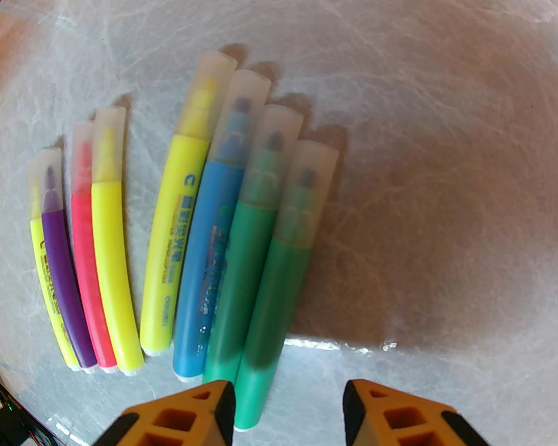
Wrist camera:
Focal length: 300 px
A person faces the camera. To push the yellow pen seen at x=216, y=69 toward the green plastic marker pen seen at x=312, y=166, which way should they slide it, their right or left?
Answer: left
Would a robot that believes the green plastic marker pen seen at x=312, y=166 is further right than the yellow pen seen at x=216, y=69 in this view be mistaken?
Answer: no
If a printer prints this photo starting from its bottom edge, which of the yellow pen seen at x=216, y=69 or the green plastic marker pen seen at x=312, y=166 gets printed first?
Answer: the green plastic marker pen
